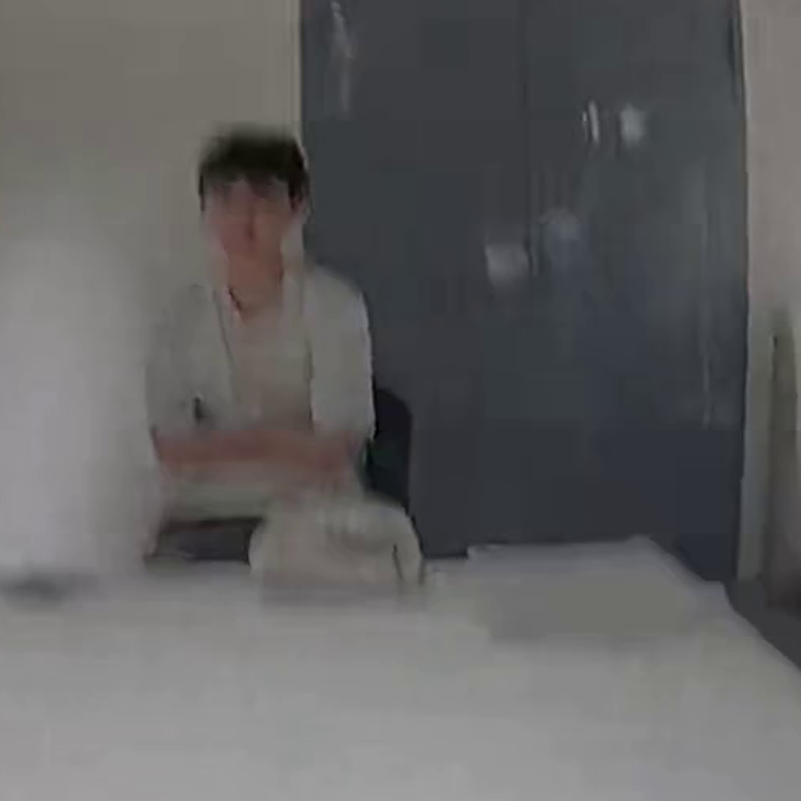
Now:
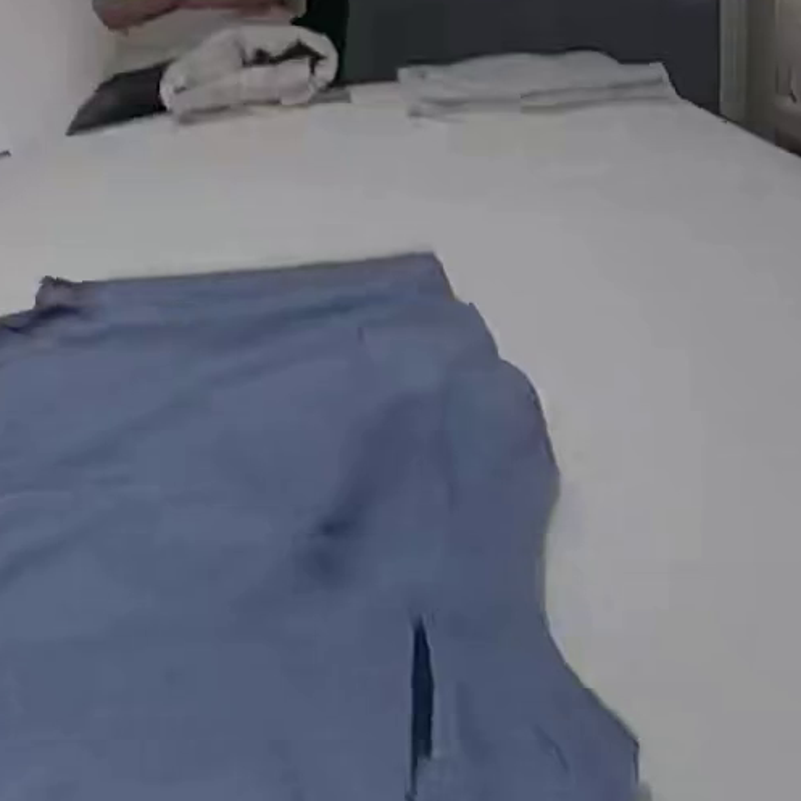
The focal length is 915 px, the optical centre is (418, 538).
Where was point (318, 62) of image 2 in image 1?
[400, 554]
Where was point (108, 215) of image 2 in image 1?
[218, 738]
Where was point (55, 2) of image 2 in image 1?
[122, 370]
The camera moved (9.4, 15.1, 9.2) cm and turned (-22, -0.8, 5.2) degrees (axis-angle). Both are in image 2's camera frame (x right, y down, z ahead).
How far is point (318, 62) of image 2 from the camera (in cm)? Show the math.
In image 1: (400, 554)
Lens distortion: too large to triangulate
Estimated depth ≈ 100.6 cm
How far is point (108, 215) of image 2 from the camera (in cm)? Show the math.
In image 1: (218, 738)
Lens distortion: too large to triangulate
Estimated depth ≈ 69.6 cm
